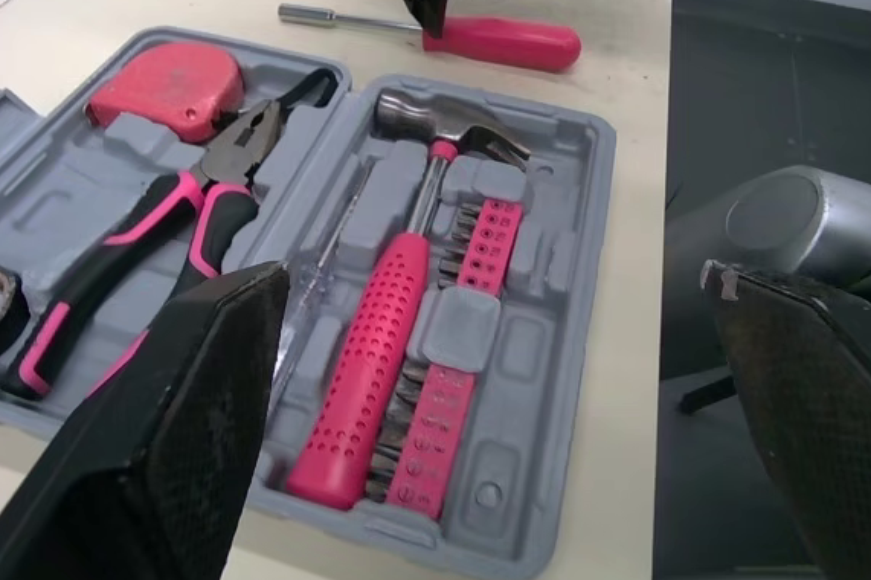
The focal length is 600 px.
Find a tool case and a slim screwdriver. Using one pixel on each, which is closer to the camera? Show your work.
Tool case: pixel (57, 176), depth ~ 26.3 cm
Slim screwdriver: pixel (539, 46), depth ~ 32.1 cm
Compare the depths: 26.3 < 32.1
Closer: tool case
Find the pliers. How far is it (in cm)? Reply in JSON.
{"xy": [212, 191], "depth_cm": 24.5}
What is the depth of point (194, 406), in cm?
6.4
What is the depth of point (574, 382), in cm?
20.0
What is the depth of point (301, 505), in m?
0.172
